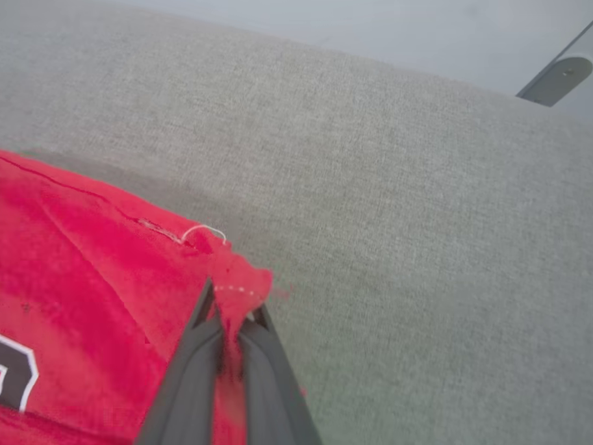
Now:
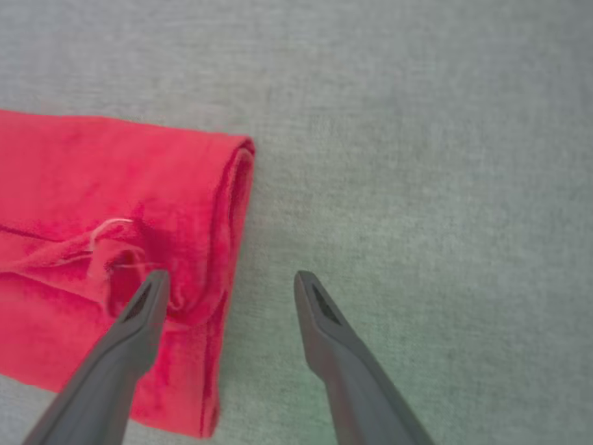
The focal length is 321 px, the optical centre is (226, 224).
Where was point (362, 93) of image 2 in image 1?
[407, 391]
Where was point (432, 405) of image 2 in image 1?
out of view
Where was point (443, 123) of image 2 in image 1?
[467, 438]
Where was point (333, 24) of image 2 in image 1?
[393, 312]
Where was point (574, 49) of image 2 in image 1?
[579, 384]
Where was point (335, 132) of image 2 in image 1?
[379, 424]
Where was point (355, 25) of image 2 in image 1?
[411, 318]
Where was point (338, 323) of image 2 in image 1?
on the gripper
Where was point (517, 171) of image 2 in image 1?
out of view
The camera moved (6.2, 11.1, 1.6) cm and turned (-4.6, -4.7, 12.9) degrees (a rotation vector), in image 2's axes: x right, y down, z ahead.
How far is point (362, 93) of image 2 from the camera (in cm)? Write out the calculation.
Match in image 1: (407, 391)
Lens distortion: small
Without the rotation = (407, 391) rotated by (4.6, 4.7, -12.9) degrees = (468, 320)
Parallax in y = 320 - 93 = 227 px
Pixels from centre = 320 - 224 = 96 px
Depth = (focal length * move down - pixels from centre * move ahead) / parallax = (321 * 11.1 - 96 * 1.6) / 227 = (3563.1 - 153.6) / 227 = 3409.5 / 227 = 15.0 cm
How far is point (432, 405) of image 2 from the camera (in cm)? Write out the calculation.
Match in image 1: out of view, so can't triangulate
Estimated depth ≈ 12.3 cm
